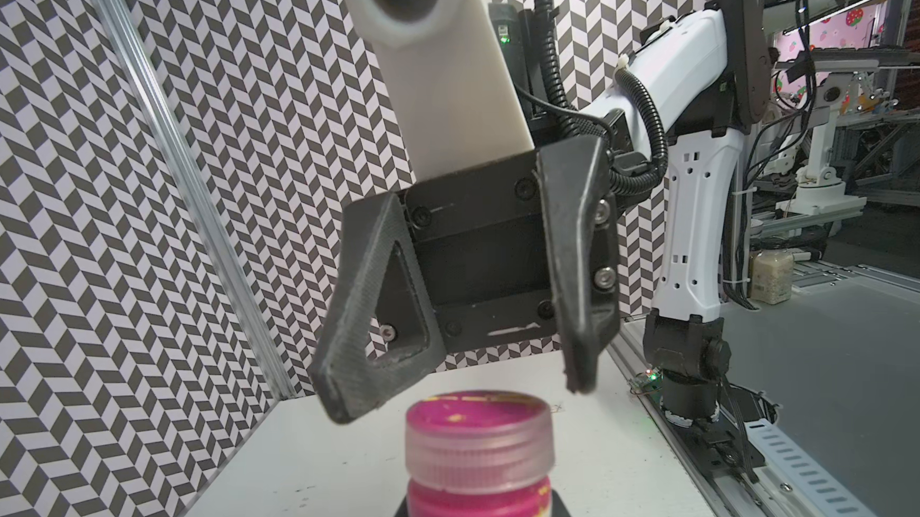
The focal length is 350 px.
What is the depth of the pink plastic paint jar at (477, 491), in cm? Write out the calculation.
True span ≈ 2.9 cm
Edges: (408, 491), (550, 491)
Span in pixels = 550 - 408 = 142 px
Depth = focal length * true span / span in pixels = 350 * 2.9 / 142 = 7.1 cm
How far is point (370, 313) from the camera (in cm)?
10.1
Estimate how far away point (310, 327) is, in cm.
77.6
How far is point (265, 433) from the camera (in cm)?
66.9
